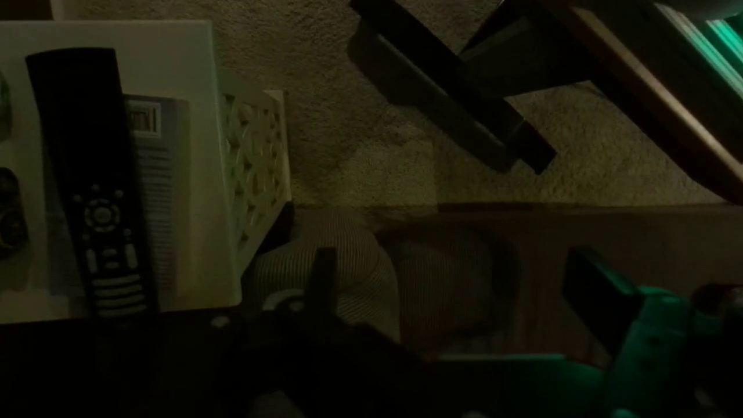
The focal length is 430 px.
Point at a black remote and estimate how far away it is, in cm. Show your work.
Position in the image: (76, 83)
Opposite edges: (68, 48), (122, 318)
Apparent size = √((122 − 68)² + (318 − 48)²) = 275 px
Real size ≈ 20.9 cm
Distance = focal length × real size ÷ apparent size = 430 × 20.9 ÷ 275 = 32.7 cm
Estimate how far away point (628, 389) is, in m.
0.081
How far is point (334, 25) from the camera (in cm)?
105.3
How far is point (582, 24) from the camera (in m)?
0.425
